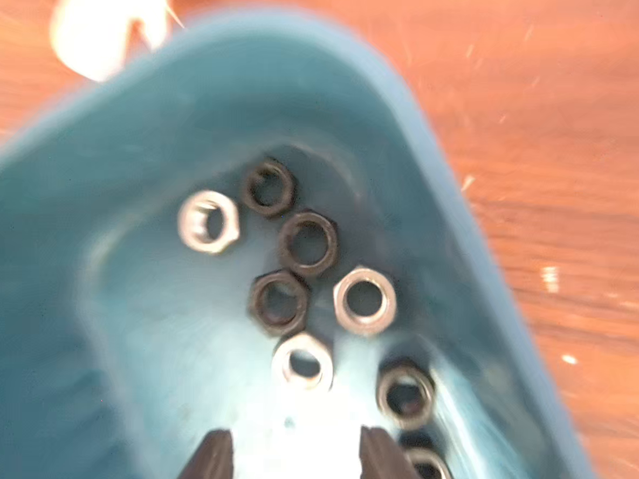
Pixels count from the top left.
Prompt: How much distance separates the camera from the nuts near (x=286, y=244), in metres?
Response: 0.151 m

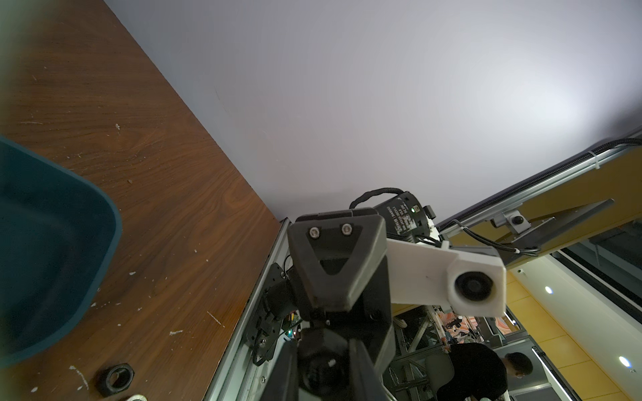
Prompt: How much distance separates the camera from the nut near (x=317, y=365), in metres?
Response: 0.078 m

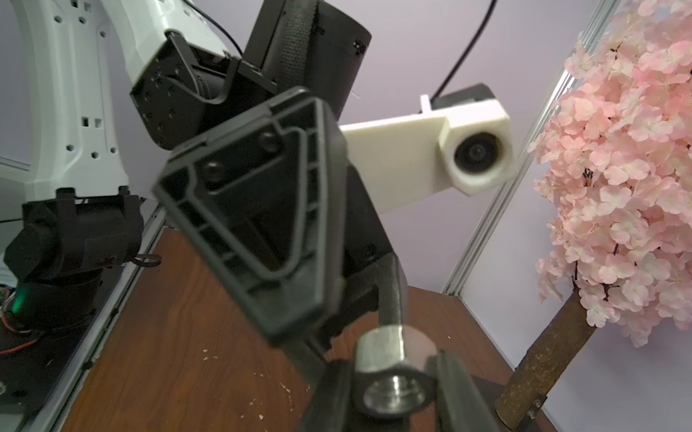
Prompt: How much distance separates the camera from the shiny silver nut near (x=394, y=377), in metres?
Response: 0.094 m

